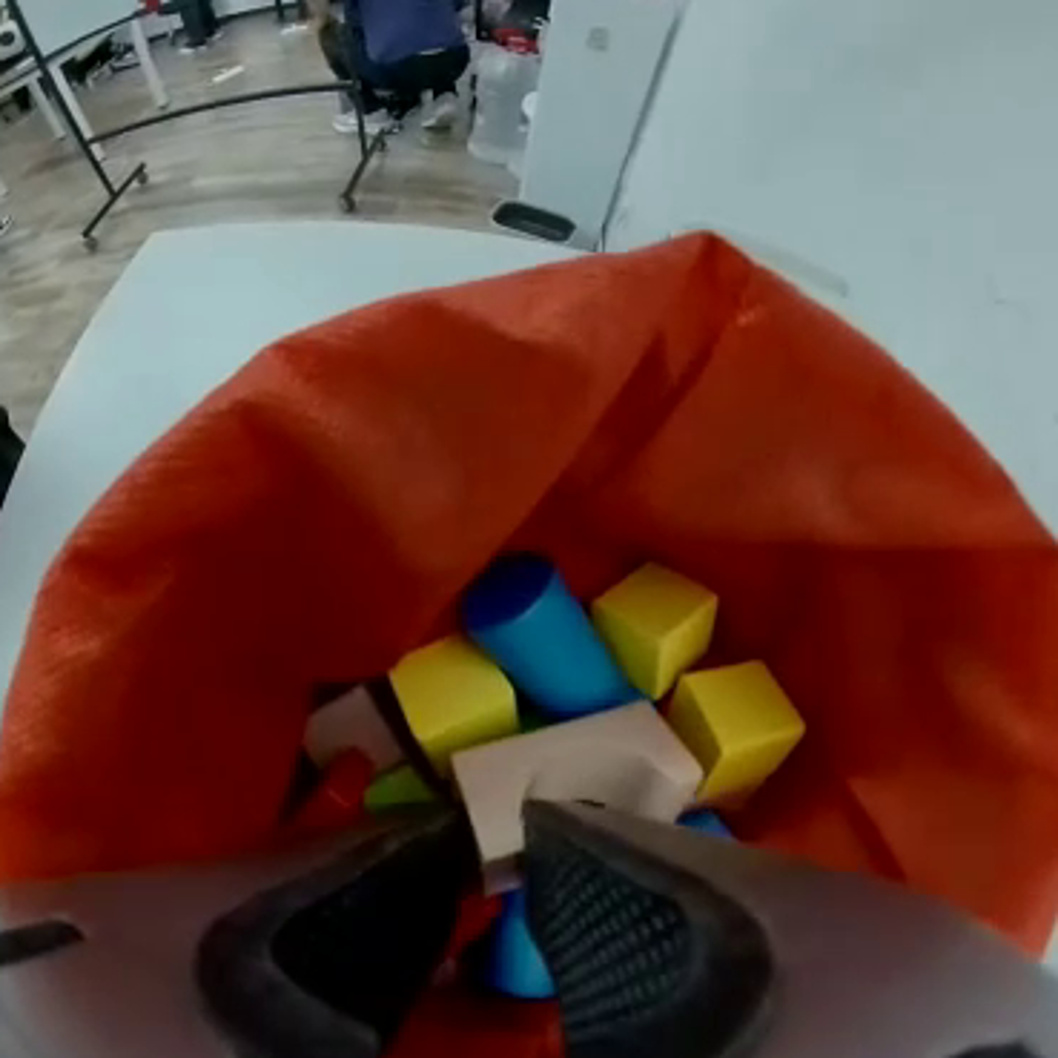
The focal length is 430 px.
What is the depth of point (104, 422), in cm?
23.0
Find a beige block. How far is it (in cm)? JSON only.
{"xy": [580, 758], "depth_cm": 12.0}
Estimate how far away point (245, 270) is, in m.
0.26
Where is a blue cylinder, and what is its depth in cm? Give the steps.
Pixel: (546, 629)
Opposite edges: (504, 673), (587, 616)
Size in the image = √((587 - 504)² + (673 - 616)²) = 101 px
Physical size ≈ 2.9 cm
Depth = focal length × physical size / size in the image = 430 × 2.9 / 101 = 12.3 cm
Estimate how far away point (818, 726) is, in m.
0.11
